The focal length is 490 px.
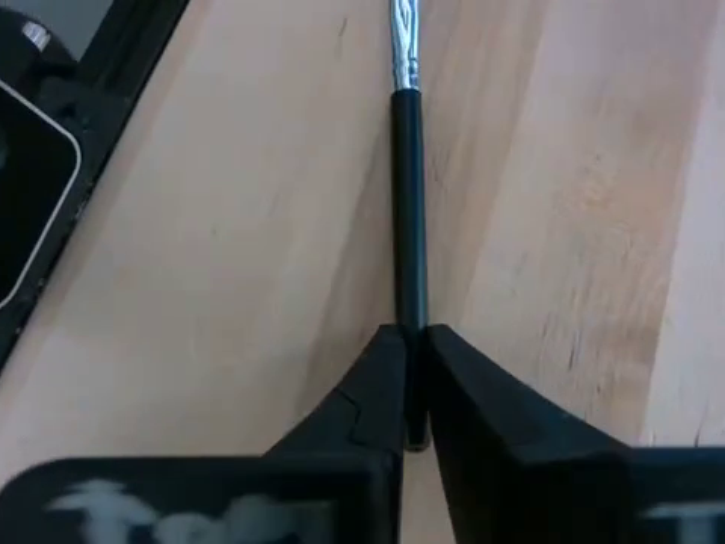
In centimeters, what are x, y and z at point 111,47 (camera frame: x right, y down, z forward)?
(-5.8, -5.2, 11.4)

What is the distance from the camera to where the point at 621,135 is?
0.10 m

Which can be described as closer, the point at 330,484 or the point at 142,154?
the point at 330,484

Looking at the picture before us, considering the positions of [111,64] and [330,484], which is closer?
[330,484]

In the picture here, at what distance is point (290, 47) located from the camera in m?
0.11

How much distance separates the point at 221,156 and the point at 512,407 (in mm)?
79

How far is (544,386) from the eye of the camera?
0.310 feet

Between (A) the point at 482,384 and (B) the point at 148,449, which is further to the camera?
(B) the point at 148,449

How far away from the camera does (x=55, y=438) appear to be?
0.10m

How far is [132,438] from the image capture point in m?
0.10

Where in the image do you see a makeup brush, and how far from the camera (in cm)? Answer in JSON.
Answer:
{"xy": [410, 198], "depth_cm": 10.2}

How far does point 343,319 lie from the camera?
0.331ft

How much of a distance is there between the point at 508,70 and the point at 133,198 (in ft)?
0.29

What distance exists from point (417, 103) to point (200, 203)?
52 mm

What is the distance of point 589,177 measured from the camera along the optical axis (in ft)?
0.34

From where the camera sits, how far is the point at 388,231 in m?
0.10

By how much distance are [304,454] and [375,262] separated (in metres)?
0.05

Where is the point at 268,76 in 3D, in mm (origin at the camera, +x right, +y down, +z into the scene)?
(-21, -45, 112)
